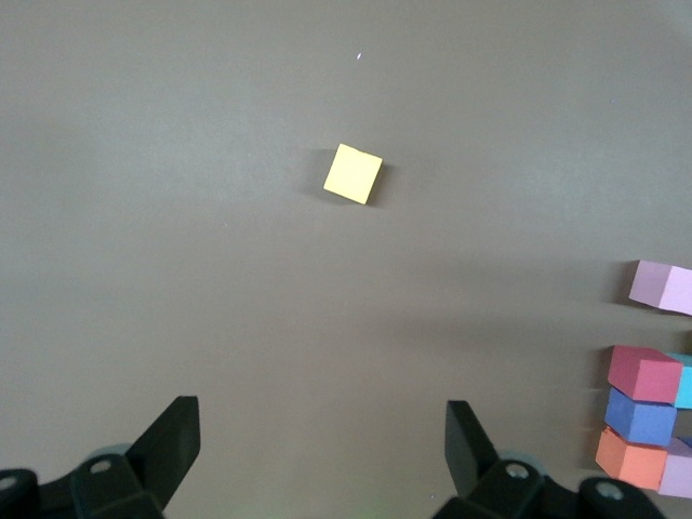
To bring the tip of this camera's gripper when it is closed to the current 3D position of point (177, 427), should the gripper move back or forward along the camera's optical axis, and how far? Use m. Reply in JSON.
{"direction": "back", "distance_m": 0.032}

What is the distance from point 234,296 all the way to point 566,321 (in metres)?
0.51

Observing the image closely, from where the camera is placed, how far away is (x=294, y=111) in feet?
1.95

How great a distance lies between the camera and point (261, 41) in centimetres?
58.3

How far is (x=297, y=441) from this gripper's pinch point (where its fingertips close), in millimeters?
556

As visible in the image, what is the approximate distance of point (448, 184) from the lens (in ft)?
1.99

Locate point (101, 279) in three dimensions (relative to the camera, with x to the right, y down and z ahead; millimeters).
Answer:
(-380, 24, 637)

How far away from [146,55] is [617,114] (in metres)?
0.67

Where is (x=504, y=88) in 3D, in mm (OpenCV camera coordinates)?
(218, -248, 586)

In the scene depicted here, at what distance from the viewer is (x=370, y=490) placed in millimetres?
679

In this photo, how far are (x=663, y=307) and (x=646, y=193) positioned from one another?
0.548ft

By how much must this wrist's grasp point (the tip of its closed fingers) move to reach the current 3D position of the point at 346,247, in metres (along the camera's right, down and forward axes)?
(0.006, -0.087, 0.458)

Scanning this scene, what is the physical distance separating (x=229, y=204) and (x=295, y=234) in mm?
106

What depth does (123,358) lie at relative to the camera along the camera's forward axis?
654 mm

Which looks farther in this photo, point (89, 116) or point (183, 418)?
point (89, 116)

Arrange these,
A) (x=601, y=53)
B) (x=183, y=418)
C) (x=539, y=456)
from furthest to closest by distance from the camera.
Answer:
(x=539, y=456)
(x=601, y=53)
(x=183, y=418)

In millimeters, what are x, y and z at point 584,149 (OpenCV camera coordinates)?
(336, -164, 595)

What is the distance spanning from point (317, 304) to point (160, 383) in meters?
0.28

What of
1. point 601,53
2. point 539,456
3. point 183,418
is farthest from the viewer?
point 539,456

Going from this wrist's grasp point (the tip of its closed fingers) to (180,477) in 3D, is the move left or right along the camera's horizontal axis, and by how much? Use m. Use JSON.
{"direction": "left", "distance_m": 0.044}

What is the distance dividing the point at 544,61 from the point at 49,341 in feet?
2.79

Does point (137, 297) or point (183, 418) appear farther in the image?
point (137, 297)

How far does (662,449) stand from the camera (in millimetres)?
602

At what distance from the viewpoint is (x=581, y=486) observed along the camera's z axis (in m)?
0.10

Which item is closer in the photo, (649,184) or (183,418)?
(183,418)

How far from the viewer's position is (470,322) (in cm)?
63.5

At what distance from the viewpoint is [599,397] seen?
2.130 feet
